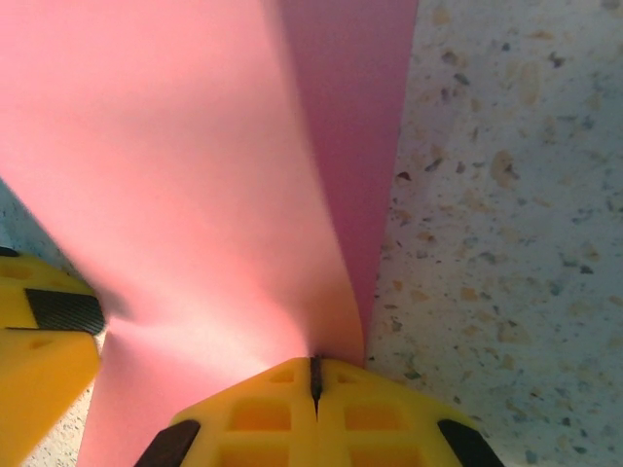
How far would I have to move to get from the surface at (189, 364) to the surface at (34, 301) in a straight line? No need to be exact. About 5 centimetres.
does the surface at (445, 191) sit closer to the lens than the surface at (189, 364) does Yes
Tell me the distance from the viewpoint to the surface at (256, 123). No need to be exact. Around 8 centimetres.
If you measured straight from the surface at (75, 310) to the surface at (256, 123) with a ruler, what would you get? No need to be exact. Close to 10 centimetres.
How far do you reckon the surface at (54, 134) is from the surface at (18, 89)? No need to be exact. It comes to 2 centimetres.
